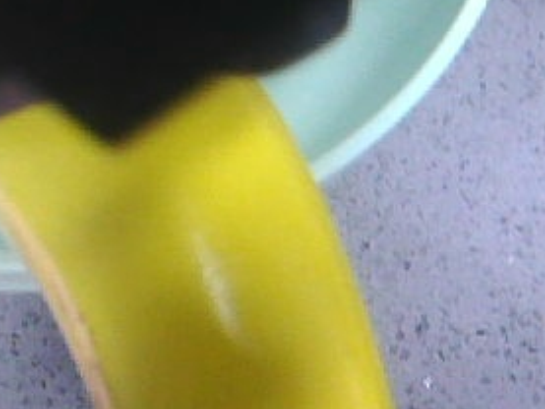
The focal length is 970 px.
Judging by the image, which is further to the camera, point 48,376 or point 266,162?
point 48,376

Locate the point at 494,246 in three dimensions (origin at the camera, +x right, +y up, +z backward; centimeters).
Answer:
(6.1, -1.2, -26.8)

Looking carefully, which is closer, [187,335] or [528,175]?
[187,335]

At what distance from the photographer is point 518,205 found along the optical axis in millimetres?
274

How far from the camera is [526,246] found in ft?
0.884

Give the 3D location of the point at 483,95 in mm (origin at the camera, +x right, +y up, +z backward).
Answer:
(61, 32, -287)

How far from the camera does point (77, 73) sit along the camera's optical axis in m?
0.087

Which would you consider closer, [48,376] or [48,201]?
[48,201]

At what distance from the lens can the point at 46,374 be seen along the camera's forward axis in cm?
24.1

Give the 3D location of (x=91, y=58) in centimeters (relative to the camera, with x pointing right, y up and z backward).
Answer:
(-1.6, 1.3, -8.7)

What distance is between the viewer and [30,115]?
3.80 inches

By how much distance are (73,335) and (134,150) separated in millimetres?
20

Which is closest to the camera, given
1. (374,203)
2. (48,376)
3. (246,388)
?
(246,388)

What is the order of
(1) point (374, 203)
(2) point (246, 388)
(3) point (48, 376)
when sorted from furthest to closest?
(1) point (374, 203), (3) point (48, 376), (2) point (246, 388)

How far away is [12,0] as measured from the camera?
7.9 cm

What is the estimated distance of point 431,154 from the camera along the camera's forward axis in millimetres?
277

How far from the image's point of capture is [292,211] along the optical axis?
9.8 centimetres

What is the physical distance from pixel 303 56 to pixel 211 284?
0.083 feet

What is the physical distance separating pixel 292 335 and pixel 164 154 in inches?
0.85

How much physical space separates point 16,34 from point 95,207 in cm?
2.0

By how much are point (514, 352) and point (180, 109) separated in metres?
0.184

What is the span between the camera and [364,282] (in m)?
0.260
